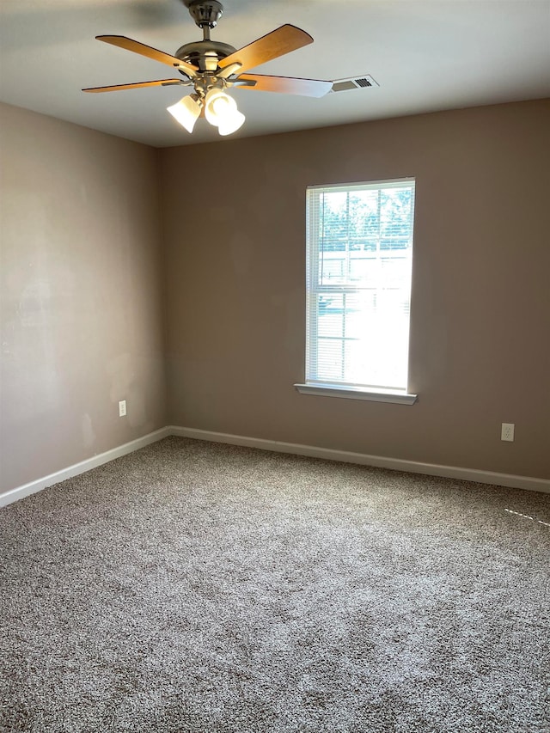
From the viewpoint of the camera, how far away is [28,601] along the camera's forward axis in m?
2.33

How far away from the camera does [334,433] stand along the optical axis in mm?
4039

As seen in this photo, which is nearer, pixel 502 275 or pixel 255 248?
pixel 502 275

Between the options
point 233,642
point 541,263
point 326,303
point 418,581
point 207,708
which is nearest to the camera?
point 207,708

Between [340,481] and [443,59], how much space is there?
251cm

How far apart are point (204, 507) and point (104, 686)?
1.43m

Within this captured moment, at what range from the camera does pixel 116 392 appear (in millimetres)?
4137

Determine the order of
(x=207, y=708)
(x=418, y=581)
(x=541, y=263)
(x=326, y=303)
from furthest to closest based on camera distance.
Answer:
(x=326, y=303) → (x=541, y=263) → (x=418, y=581) → (x=207, y=708)

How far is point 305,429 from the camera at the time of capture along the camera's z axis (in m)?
4.14

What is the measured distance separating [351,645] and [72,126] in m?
3.50

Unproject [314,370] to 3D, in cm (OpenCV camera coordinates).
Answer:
(30, 3, 408)

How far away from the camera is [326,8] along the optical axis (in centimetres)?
202

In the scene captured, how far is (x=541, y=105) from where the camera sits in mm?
3129

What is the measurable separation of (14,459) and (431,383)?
2768 millimetres

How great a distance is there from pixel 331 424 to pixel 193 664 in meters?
2.30

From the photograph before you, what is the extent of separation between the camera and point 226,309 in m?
4.30

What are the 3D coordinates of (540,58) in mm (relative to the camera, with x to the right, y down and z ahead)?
(1240, -1435, 2498)

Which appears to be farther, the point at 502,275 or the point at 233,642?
the point at 502,275

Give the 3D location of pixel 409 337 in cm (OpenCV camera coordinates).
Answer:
(92, -20, 367)

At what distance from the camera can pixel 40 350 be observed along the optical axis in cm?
349

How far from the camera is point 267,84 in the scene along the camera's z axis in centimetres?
208

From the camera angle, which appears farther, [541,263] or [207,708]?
[541,263]

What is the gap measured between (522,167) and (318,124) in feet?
4.41
